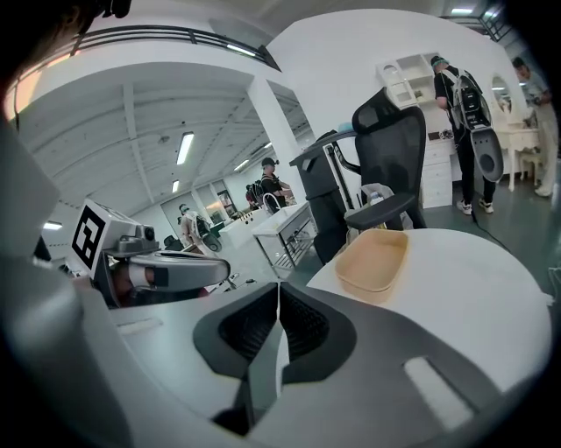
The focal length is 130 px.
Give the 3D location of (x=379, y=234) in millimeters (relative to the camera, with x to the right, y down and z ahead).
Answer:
(246, 34, 284)

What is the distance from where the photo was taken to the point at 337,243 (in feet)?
2.500

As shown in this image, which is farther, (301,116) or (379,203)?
(301,116)

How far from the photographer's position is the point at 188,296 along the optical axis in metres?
0.118

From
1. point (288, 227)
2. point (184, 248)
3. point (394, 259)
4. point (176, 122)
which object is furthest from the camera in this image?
point (184, 248)

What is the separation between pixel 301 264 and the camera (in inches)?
56.81

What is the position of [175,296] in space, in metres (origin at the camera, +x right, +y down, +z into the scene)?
(-0.112, 0.082, 0.109)

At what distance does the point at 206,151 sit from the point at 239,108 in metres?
1.936

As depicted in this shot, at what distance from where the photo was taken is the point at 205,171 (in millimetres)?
4555

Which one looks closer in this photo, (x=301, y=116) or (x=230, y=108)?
(x=230, y=108)

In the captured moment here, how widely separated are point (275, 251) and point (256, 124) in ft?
10.544

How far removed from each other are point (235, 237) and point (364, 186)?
3.468 metres

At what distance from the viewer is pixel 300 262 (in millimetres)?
1483

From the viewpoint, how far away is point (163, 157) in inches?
92.63

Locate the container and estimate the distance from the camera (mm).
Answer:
[374,258], 268 mm

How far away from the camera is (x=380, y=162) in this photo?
0.604m

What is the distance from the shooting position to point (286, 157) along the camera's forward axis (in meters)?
1.585

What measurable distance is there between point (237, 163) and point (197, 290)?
5.403 meters
